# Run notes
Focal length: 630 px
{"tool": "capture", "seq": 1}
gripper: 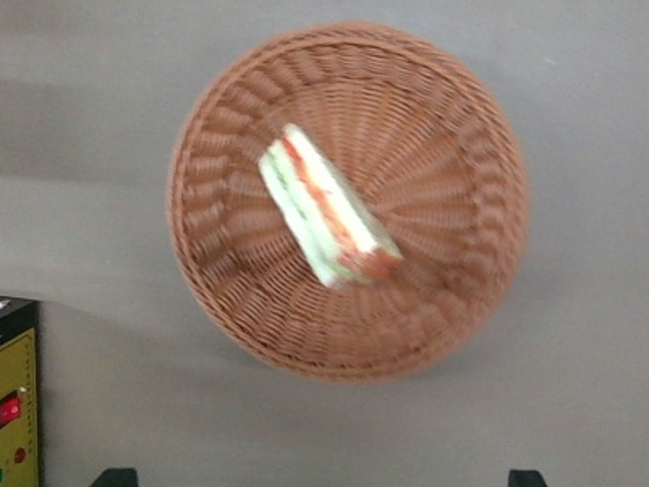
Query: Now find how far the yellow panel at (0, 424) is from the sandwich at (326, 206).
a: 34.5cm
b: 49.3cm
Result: a
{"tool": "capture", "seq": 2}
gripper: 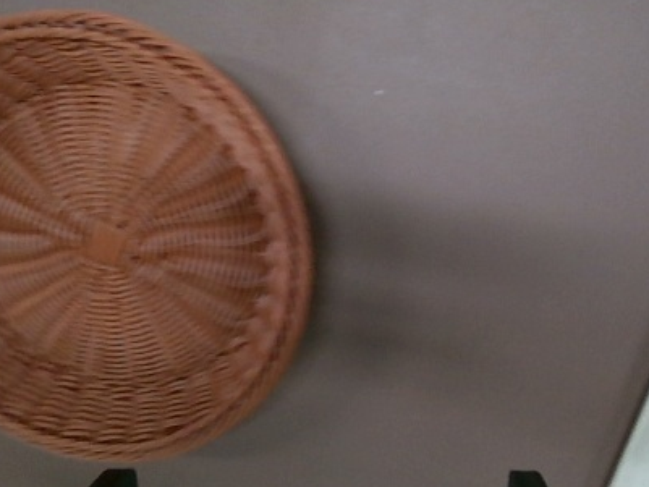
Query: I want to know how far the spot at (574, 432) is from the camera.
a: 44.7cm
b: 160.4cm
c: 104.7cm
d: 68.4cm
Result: a
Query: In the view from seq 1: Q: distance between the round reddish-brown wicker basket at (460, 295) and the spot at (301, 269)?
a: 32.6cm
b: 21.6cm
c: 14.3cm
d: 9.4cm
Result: c
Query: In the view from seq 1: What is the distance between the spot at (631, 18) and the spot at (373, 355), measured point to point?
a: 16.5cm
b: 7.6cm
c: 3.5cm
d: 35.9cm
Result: d
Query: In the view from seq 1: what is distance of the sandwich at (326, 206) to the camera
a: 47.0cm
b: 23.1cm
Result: a
